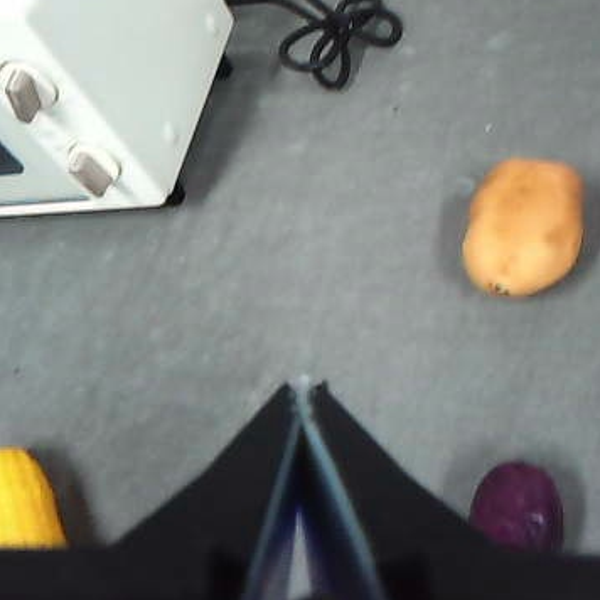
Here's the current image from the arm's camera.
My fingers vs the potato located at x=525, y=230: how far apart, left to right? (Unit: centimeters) right by 12.0
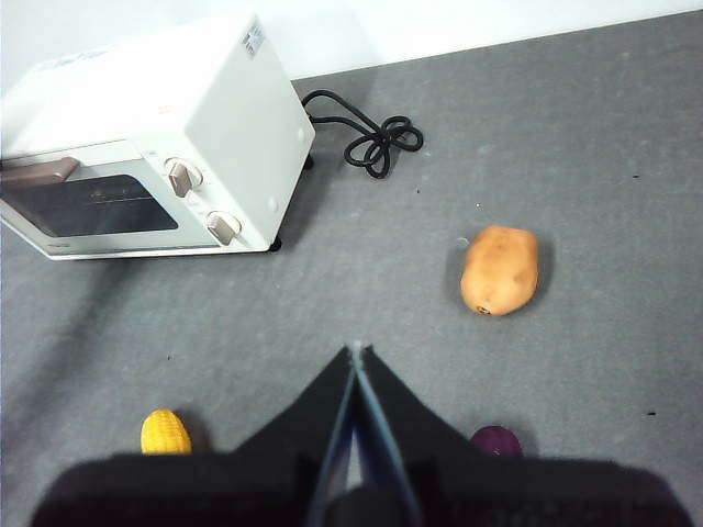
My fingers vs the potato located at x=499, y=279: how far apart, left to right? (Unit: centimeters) right by 11.8
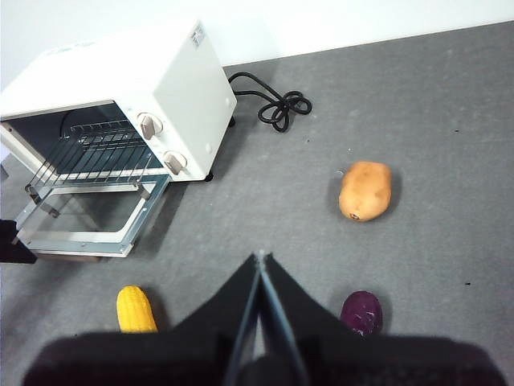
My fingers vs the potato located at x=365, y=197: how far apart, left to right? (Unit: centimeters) right by 12.8
